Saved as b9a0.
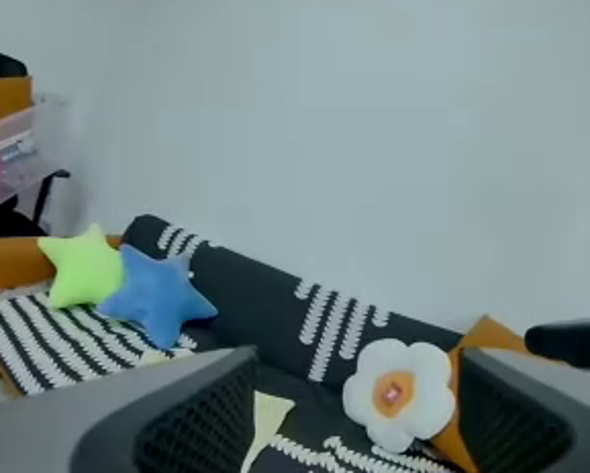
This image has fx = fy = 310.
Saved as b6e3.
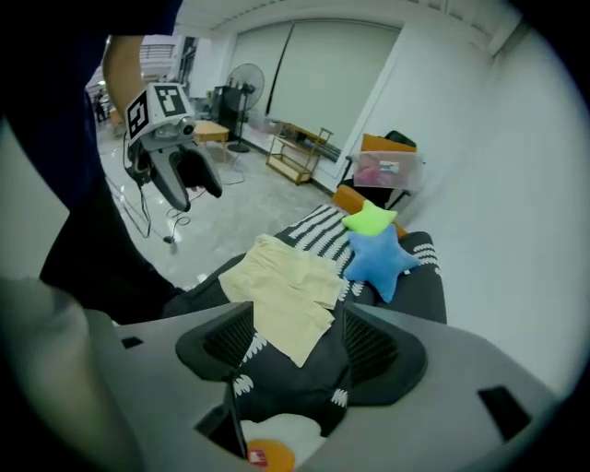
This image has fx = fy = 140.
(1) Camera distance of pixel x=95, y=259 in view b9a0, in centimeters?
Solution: roughly 93.8 cm
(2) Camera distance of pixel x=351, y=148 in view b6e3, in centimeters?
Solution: roughly 146.7 cm
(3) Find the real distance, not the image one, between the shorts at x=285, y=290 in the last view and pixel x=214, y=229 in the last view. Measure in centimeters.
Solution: roughly 81.9 cm
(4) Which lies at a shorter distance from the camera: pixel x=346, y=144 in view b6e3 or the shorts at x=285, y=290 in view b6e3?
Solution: the shorts at x=285, y=290 in view b6e3
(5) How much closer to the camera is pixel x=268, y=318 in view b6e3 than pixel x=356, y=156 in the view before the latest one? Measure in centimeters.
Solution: 57.6 cm
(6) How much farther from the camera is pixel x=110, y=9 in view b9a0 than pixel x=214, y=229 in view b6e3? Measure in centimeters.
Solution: 46.9 cm
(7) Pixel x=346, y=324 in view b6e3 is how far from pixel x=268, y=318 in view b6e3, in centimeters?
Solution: roughly 37.6 cm
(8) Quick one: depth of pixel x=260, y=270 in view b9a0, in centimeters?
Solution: roughly 107.3 cm
